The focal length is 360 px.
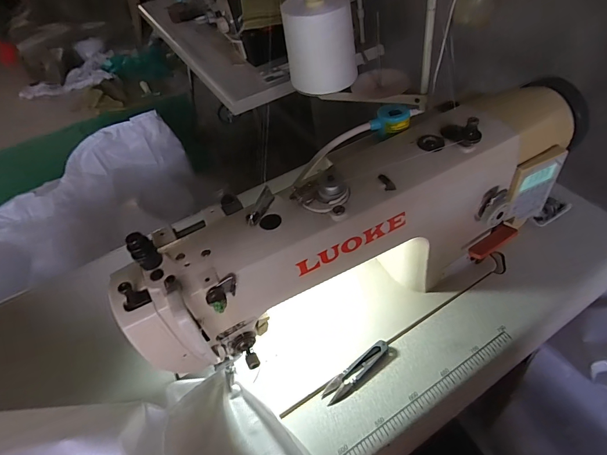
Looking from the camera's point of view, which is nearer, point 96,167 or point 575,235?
point 575,235

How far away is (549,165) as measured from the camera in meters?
0.438

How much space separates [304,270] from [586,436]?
59.9cm

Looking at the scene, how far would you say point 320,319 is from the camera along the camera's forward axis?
1.760ft

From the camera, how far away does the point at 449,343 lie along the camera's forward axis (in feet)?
1.513

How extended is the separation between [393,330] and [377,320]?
0.028 meters

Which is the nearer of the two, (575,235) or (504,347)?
(504,347)

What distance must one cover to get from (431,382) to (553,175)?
32.3 centimetres

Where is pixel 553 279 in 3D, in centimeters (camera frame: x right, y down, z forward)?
(37.8, 7.9, 50.3)

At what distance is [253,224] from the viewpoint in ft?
1.134

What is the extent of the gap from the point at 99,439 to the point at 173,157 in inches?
54.55

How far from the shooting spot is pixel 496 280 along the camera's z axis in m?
0.509

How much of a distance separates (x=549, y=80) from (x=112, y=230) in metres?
1.480

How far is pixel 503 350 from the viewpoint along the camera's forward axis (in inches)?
17.40

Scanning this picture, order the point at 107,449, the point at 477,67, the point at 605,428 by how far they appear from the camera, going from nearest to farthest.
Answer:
the point at 107,449 → the point at 605,428 → the point at 477,67

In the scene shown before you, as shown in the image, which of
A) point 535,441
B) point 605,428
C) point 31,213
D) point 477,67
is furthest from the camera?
point 31,213

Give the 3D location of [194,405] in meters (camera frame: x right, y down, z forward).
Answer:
(-0.130, 0.217, 0.452)

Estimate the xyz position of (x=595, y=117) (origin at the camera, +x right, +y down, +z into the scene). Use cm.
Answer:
(68.4, -25.8, 76.9)

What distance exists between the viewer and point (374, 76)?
780 mm

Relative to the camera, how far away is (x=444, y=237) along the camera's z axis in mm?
464

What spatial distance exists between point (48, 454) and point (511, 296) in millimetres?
559

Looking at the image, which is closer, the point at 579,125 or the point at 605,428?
the point at 579,125

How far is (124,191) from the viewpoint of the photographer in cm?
157.1
